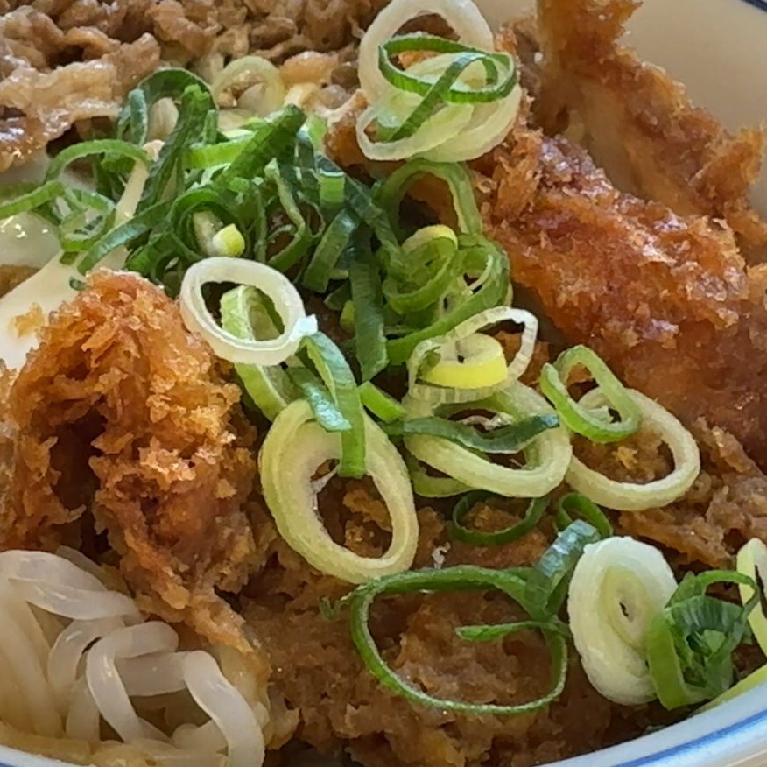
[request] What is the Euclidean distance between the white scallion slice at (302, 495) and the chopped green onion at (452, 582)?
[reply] 1.9 cm
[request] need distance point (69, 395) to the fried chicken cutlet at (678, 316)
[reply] 7.2 cm
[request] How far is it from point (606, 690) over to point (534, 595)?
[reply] 1.2 cm
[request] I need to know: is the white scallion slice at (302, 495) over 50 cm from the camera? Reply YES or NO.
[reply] NO
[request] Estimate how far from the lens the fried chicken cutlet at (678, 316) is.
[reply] 23.7 cm
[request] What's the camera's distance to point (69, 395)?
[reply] 21.9 cm
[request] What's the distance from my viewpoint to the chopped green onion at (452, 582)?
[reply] 21.8 cm
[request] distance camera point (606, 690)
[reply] 21.3 cm
